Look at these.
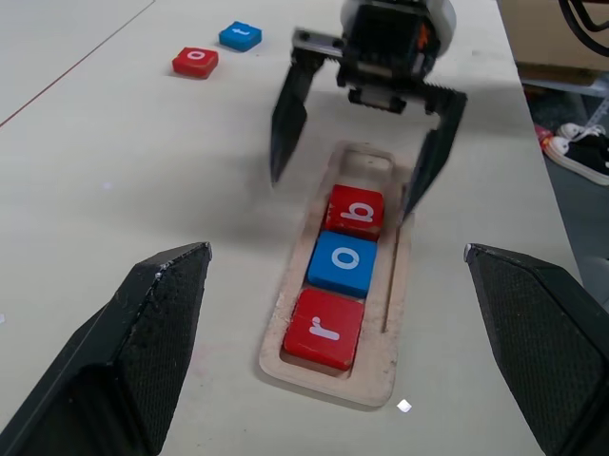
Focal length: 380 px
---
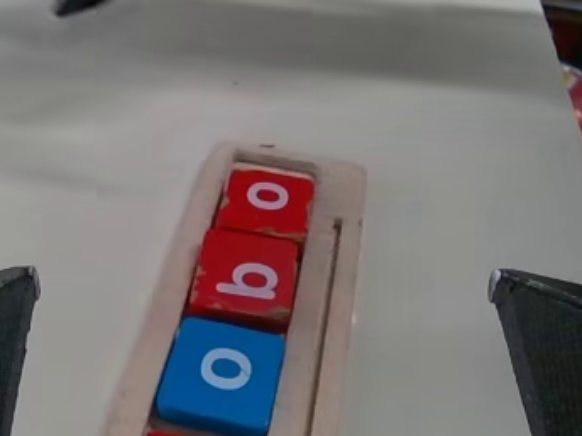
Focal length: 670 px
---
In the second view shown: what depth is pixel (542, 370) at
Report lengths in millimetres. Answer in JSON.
{"result_mm": 92}
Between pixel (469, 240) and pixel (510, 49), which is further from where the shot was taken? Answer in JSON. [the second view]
{"result": "pixel (510, 49)"}
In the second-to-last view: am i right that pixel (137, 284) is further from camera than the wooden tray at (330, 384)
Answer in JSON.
{"result": false}
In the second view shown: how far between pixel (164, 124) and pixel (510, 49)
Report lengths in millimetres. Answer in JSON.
{"result_mm": 183}
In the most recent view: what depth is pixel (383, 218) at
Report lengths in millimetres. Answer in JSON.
{"result_mm": 252}
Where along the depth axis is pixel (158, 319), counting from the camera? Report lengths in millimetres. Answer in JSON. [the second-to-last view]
{"result_mm": 70}
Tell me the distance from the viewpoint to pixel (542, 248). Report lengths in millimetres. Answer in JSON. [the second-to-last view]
{"result_mm": 221}
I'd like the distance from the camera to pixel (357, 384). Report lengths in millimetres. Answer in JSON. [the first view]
{"result_mm": 162}
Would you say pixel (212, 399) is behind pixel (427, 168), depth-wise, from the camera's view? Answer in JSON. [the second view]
{"result": false}
